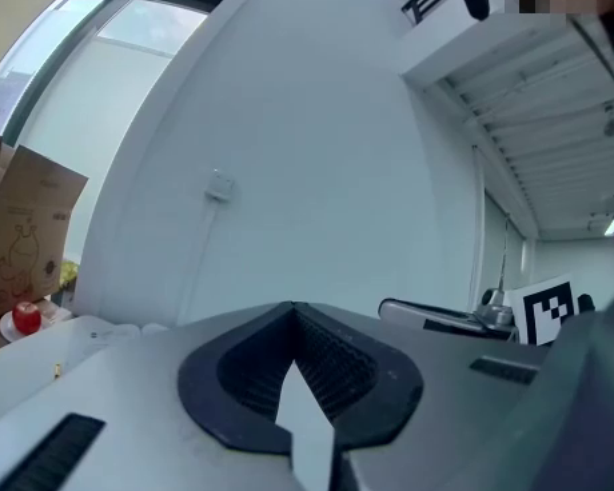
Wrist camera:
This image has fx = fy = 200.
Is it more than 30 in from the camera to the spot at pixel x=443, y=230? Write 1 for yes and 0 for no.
1

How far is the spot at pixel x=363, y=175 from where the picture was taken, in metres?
~0.850 m.

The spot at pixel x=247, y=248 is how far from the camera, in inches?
~25.8 in.

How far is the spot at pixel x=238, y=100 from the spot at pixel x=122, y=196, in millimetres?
~520 mm.

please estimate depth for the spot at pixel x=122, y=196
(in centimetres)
~45.0 cm.

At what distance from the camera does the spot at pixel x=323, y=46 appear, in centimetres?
~71.9 cm.

